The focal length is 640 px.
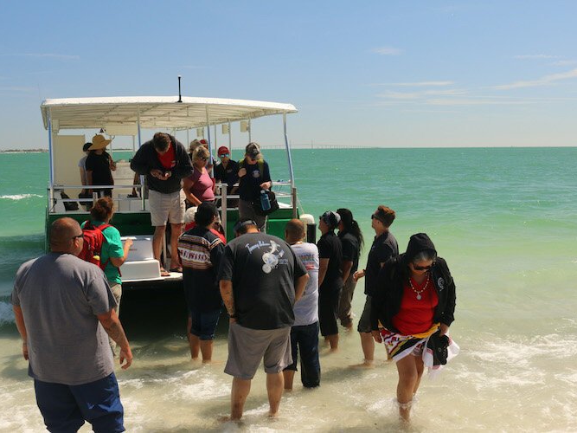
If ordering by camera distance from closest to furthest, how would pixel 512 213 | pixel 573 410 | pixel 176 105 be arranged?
1. pixel 573 410
2. pixel 176 105
3. pixel 512 213

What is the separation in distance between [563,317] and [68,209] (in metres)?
7.22

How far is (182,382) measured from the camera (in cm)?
623

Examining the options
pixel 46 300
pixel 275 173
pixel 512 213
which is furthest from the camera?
pixel 275 173

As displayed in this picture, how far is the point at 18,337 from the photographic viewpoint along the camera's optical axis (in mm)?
7919

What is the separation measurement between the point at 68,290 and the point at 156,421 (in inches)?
88.9

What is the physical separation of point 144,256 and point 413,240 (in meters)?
3.85

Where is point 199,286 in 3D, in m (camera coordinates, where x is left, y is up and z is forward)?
(0.83, -0.65, 6.01)

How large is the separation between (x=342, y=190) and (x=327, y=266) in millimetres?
38112

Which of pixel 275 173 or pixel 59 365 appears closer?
pixel 59 365

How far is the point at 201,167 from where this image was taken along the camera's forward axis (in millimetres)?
7667

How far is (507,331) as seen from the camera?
8310 mm

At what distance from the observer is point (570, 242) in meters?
17.0

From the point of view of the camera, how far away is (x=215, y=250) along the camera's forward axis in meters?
4.98

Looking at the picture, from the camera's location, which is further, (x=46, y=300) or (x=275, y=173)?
(x=275, y=173)

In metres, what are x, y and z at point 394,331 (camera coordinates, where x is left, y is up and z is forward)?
(-0.78, -0.85, 4.76)

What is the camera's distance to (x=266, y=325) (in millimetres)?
4553

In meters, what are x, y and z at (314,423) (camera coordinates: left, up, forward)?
(-0.21, -1.69, 5.27)

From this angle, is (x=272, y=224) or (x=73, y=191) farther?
(x=73, y=191)

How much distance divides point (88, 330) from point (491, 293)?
27.2 ft

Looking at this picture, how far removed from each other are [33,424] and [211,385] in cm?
161

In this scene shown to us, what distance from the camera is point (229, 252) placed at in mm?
4519

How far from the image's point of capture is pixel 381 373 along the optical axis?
652cm
